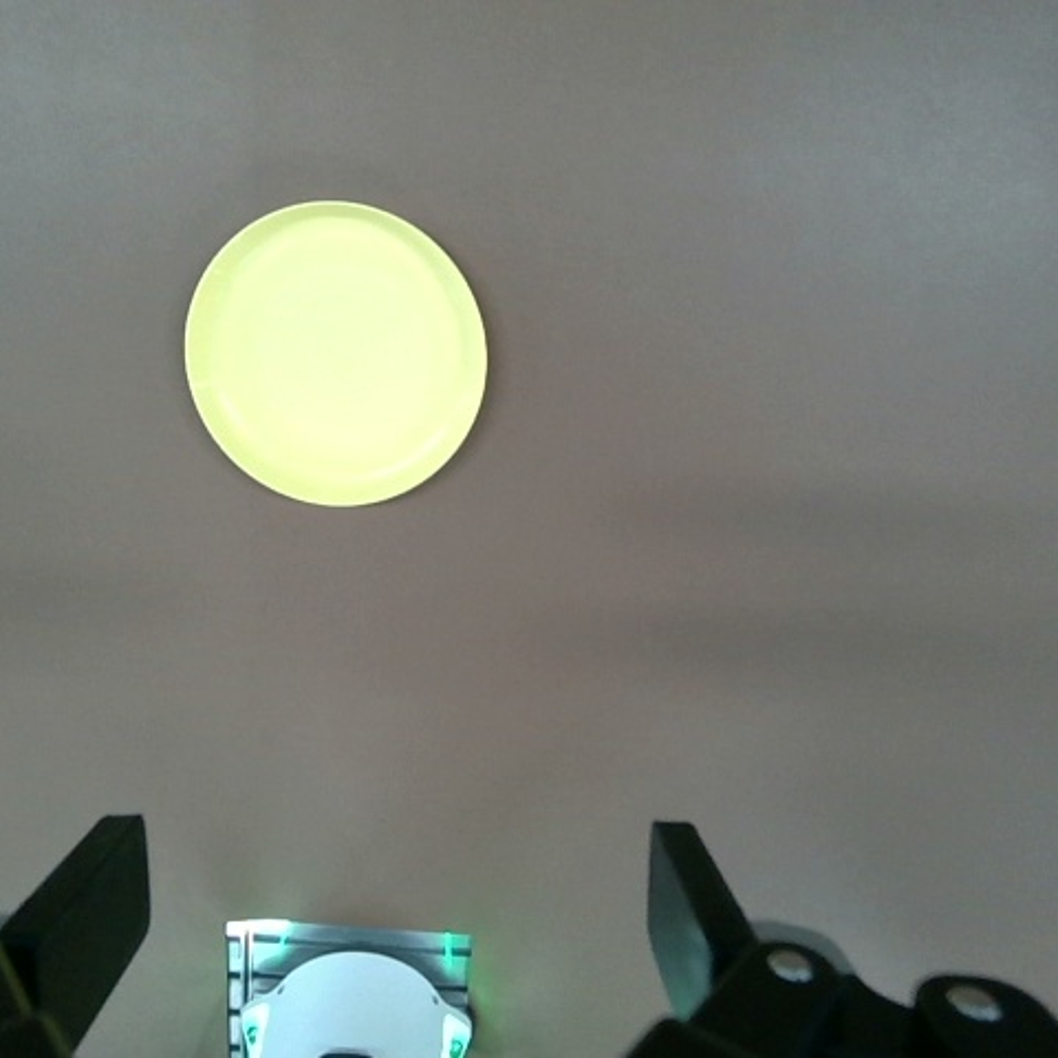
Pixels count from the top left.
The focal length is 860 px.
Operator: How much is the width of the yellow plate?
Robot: The width across the yellow plate works out to 0.185 meters.
